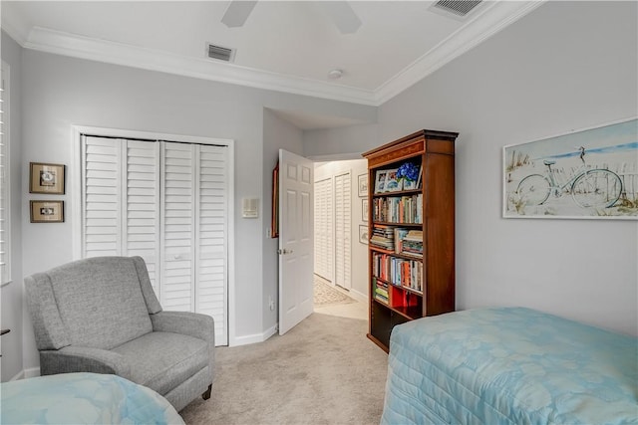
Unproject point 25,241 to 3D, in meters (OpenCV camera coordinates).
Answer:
(-2.21, 0.22, 2.33)

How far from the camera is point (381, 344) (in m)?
2.84

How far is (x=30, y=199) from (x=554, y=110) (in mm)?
3606

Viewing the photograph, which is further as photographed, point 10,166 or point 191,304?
point 191,304

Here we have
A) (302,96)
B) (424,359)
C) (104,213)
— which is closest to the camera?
(424,359)

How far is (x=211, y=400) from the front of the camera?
208 centimetres

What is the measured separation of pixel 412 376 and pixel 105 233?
2.57 m

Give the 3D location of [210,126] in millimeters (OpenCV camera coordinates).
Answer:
(-1018, -807, 2908)

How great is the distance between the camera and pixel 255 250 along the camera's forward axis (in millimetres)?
3084

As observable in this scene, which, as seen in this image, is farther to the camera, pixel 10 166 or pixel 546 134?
pixel 10 166

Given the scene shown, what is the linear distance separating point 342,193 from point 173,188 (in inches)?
118

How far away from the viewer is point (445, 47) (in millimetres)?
2459

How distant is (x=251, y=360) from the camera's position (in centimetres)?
266

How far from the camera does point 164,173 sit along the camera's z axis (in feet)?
9.07

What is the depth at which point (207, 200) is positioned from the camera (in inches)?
115

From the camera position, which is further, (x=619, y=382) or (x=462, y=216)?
(x=462, y=216)

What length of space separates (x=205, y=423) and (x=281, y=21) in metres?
2.69

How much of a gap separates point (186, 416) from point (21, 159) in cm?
221

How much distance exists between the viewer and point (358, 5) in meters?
2.02

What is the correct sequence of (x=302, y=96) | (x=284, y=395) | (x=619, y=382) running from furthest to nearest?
(x=302, y=96) → (x=284, y=395) → (x=619, y=382)

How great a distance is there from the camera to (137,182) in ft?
8.80

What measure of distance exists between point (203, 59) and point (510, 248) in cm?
288

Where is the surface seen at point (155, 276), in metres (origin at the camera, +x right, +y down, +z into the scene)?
(-1.46, 0.57, 2.74)
